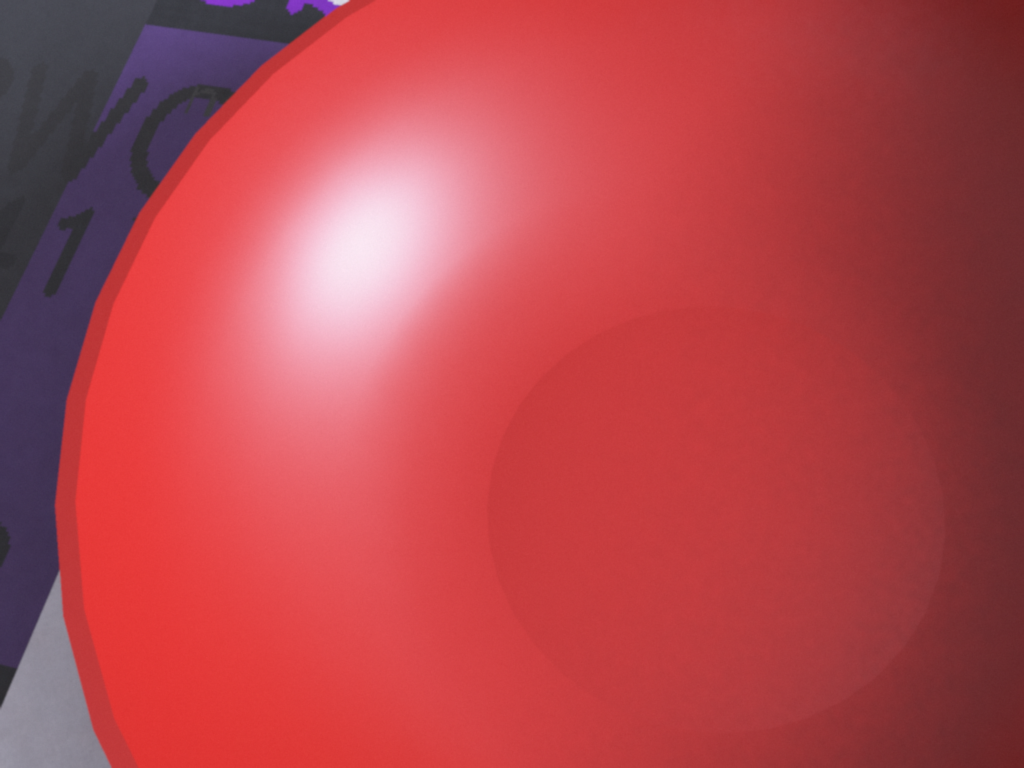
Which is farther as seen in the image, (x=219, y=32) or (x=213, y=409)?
(x=219, y=32)

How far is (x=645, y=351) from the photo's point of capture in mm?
231

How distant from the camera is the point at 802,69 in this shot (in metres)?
0.230

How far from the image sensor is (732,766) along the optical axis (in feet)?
0.645

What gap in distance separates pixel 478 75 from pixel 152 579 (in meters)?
0.108

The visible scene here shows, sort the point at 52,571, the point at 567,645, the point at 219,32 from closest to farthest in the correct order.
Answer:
the point at 567,645
the point at 52,571
the point at 219,32

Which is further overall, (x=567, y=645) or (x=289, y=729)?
(x=567, y=645)

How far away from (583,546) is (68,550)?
8.5 cm

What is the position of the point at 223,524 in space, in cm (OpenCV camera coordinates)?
(-4.7, 2.3, 20.1)

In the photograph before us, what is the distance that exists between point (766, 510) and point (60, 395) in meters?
0.138

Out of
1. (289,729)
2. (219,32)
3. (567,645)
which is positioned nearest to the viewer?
(289,729)

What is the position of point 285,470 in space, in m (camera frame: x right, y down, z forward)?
(-0.039, 0.015, 0.213)

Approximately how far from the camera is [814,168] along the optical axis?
23.4 centimetres

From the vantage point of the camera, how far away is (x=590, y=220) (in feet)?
0.784

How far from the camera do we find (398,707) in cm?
19.9

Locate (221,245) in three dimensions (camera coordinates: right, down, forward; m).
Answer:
(-0.049, -0.023, 0.211)

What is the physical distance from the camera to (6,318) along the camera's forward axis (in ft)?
0.838

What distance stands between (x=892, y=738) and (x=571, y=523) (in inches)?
2.46

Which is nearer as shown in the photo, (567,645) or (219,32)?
(567,645)

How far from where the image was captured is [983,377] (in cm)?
22.0

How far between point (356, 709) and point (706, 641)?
0.191 feet

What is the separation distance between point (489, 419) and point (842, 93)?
8.8cm

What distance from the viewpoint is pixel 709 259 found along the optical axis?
23.7 cm
